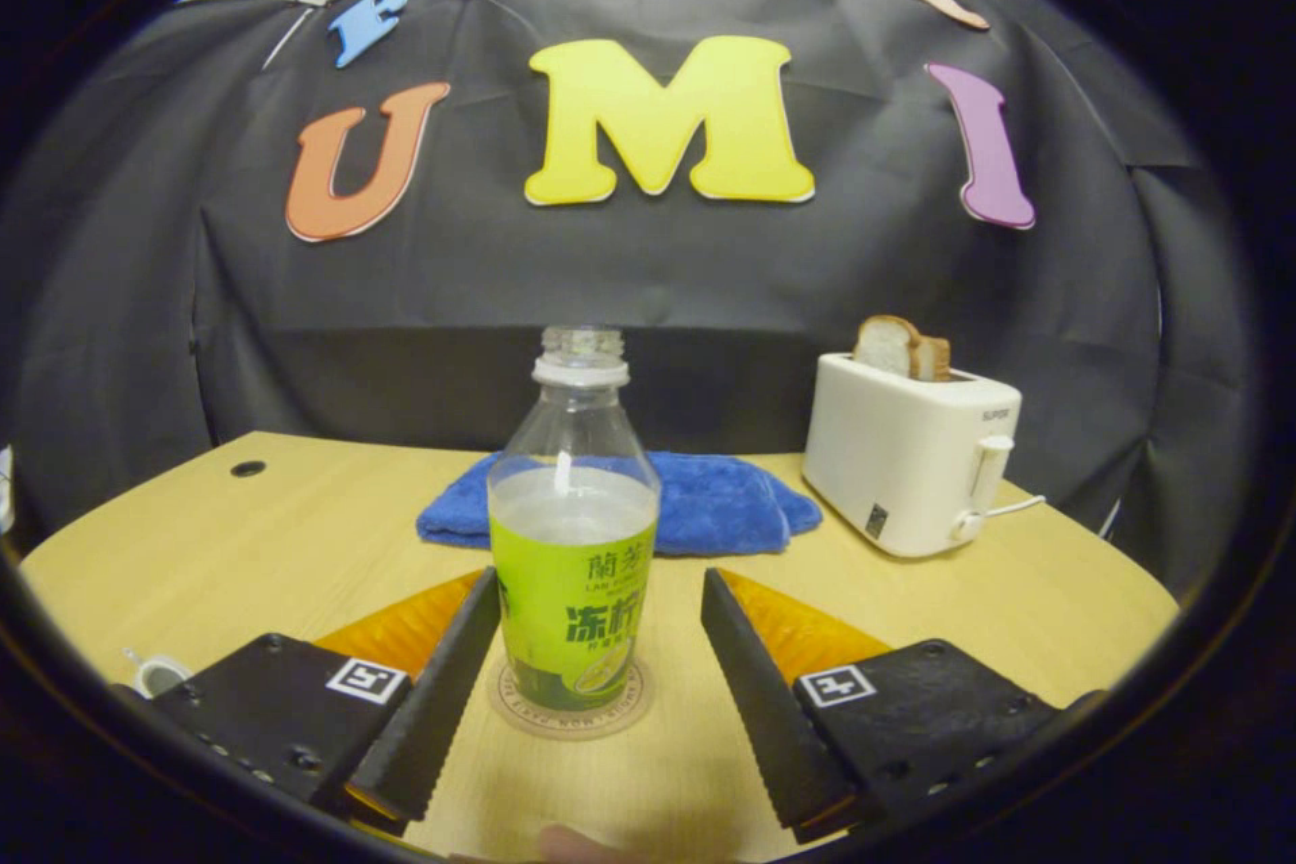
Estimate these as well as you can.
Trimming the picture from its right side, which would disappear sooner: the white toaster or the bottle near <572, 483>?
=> the white toaster
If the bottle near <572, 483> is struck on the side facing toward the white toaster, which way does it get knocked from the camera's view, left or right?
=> left
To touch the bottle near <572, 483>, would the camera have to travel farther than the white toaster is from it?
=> no
